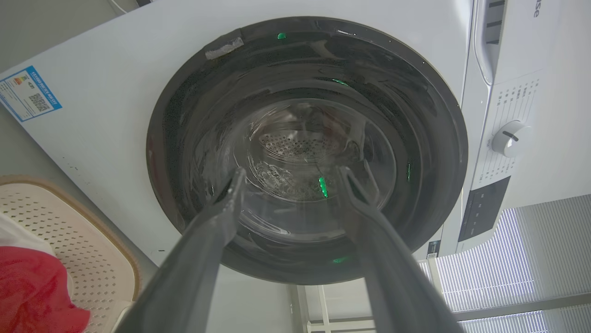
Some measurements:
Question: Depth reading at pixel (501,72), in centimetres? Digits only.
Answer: 31.1

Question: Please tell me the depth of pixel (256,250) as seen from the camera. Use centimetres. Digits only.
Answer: 47.0

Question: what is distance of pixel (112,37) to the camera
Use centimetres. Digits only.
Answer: 30.6

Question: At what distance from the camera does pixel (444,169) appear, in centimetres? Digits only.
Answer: 33.5

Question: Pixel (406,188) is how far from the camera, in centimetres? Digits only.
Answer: 37.3

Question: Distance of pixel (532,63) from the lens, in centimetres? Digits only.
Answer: 30.7

